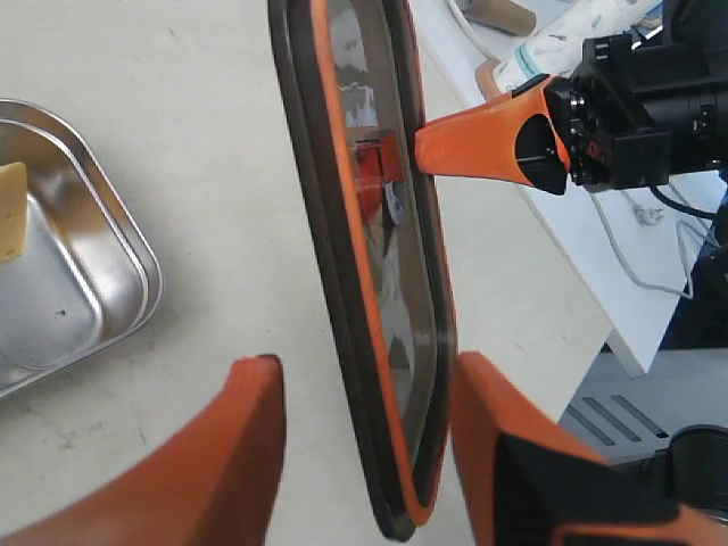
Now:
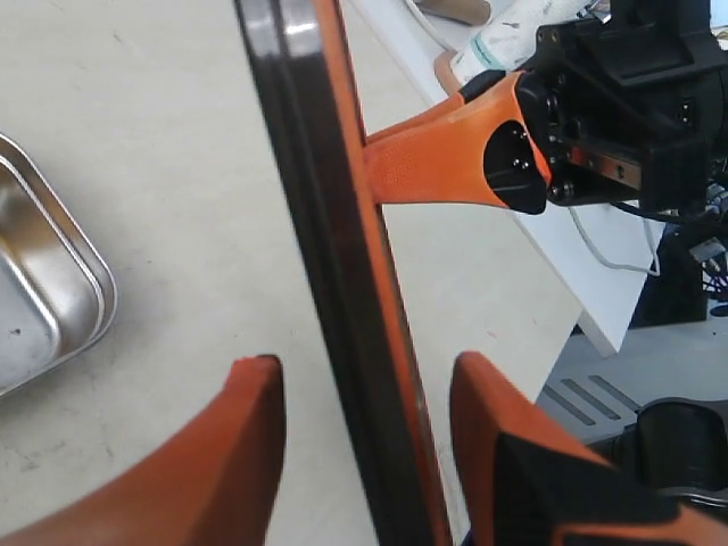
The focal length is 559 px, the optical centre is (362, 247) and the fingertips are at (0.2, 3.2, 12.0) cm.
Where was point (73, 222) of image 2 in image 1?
[123, 208]
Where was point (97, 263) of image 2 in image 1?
[144, 251]
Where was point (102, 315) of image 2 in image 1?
[146, 303]
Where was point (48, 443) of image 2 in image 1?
[85, 423]
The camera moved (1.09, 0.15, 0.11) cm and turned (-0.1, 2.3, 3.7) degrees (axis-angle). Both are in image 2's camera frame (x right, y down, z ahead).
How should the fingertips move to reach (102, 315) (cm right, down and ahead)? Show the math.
Same point in image 1: (146, 303)
Lens distortion: small, but the parallax is too slight for a reliable depth
Depth by eye ≈ 31.4 cm
Right of the camera ≈ -14.4 cm
Down from the camera ≈ 3.8 cm
From the fingertips = (right, down, depth) − fingertips = (-14.4, 3.8, 31.4) − (0.2, 3.2, 12.0) = (-14.6, 0.6, 19.4) cm
Between the fingers? no
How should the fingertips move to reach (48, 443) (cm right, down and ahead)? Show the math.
Same point in image 1: (85, 423)
Lens distortion: small
Corrected for the turn = (85, 423) rotated by (0.1, -2.3, -3.7) degrees = (69, 444)
Parallax in x = 69 − 48 = 21 px
Pixels from centre = 69 − 362 = -293 px
Depth = (focal length × move right − pixels from centre × move ahead) / parallax = (559 × 1.09 − (-293) × 0.11) / 21 = (609.31 − (-32.23)) / 21 = 641.54 / 21 = 30.5 cm
Right of the camera ≈ -16.9 cm
Down from the camera ≈ 10.5 cm
From the fingertips = (right, down, depth) − fingertips = (-16.9, 10.5, 30.5) − (0.2, 3.2, 12.0) = (-17.1, 7.3, 18.5) cm
Between the fingers? no
